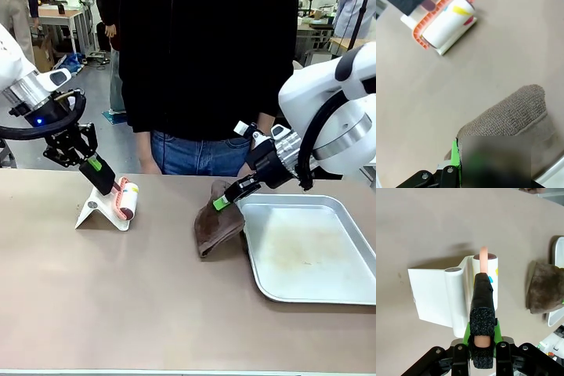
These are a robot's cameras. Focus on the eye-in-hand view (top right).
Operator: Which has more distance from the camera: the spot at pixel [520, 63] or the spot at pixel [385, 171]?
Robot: The spot at pixel [385, 171].
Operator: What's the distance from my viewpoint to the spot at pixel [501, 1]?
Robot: 26.6 cm.
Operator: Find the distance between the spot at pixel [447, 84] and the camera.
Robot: 28.0 cm.
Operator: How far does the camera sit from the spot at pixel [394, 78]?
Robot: 35.9 cm.
